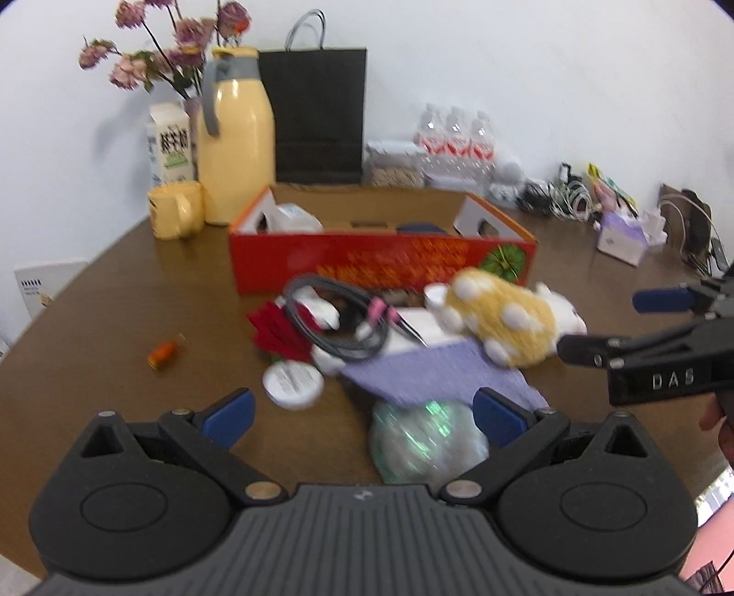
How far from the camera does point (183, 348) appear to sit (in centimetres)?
26.8

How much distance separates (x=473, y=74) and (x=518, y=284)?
1.962ft

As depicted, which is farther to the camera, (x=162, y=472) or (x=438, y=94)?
(x=438, y=94)

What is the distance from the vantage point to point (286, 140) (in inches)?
23.96

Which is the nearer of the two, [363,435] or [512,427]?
[512,427]

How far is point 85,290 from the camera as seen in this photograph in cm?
34.3

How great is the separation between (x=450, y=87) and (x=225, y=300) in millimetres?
689

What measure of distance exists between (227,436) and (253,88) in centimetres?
54.3

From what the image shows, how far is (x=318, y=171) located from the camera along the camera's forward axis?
2.107 feet

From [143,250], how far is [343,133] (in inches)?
16.61

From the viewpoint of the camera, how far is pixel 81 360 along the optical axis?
0.238 metres

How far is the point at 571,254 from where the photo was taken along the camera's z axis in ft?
1.704

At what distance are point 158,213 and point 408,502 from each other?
55.4 centimetres

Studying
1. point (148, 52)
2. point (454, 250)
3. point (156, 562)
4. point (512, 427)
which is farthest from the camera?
point (148, 52)

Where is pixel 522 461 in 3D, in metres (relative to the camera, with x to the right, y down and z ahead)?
(0.037, 0.036, 0.068)

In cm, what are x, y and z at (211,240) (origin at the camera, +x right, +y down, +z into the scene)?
(-23.2, -10.1, 48.0)

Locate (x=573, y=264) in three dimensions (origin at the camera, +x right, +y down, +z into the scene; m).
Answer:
(0.342, -0.069, 0.480)

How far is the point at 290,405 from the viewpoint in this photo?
221 millimetres

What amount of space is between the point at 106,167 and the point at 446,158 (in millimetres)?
855

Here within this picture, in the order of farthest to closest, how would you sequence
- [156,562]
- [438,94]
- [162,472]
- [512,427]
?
[438,94], [512,427], [162,472], [156,562]

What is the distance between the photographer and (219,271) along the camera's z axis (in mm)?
392

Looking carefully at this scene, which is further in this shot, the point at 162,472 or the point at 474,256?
the point at 474,256

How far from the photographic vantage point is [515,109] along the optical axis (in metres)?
0.691
